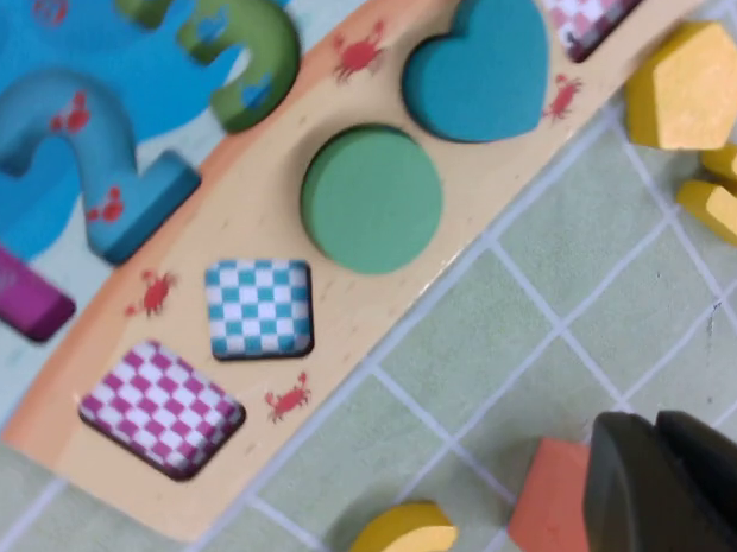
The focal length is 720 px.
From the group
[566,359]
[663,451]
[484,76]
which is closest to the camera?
[663,451]

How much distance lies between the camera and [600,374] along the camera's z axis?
0.747ft

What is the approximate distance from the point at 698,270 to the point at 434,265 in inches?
3.79

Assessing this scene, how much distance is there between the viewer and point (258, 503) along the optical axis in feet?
0.642

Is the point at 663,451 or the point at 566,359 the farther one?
the point at 566,359

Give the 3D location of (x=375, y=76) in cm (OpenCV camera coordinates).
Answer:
(0.2, -4.6, 16.9)

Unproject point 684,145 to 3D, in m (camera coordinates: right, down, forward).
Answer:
(0.087, -0.036, 0.200)

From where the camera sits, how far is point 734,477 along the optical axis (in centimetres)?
9.2

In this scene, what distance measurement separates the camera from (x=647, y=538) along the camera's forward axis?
78 mm

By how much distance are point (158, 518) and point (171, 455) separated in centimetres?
1.6

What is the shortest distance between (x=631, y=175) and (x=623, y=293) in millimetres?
37

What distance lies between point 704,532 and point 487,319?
0.128 metres

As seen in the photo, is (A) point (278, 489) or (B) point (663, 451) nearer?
(B) point (663, 451)

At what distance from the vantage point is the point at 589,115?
0.633 ft

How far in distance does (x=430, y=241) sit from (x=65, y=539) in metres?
0.117

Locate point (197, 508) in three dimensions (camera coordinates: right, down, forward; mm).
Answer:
(-43, 59, 184)

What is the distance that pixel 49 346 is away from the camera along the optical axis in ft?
0.525

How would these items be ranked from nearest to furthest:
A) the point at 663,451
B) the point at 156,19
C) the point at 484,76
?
the point at 663,451 → the point at 156,19 → the point at 484,76

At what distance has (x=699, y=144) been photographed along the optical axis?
7.94 inches

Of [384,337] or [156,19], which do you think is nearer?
[156,19]

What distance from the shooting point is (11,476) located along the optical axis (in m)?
0.170

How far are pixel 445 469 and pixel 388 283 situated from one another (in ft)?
0.218

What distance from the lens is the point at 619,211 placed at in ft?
0.697
